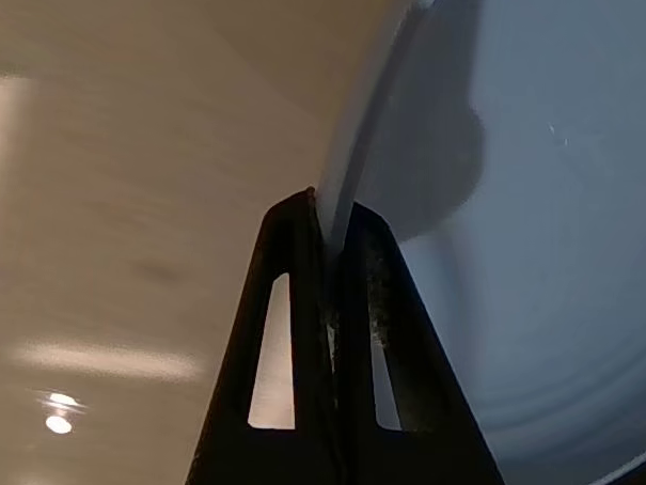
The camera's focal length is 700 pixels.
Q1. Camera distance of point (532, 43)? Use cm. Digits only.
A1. 14.6

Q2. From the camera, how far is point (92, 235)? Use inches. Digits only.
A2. 7.6

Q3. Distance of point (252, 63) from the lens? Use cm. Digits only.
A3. 19.7

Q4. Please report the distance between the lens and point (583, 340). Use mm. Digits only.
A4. 206

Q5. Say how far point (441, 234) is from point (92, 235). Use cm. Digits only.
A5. 9.7

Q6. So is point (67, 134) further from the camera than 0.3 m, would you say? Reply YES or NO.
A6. NO

